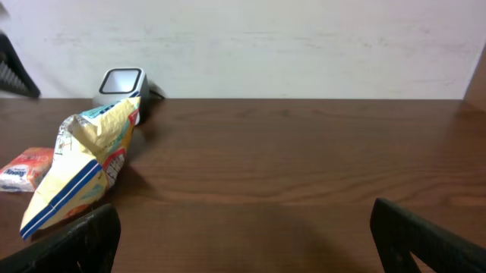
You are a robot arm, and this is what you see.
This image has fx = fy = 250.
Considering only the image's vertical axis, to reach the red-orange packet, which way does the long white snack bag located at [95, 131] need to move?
down
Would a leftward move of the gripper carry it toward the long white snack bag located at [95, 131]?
yes
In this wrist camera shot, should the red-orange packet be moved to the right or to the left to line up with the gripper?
right
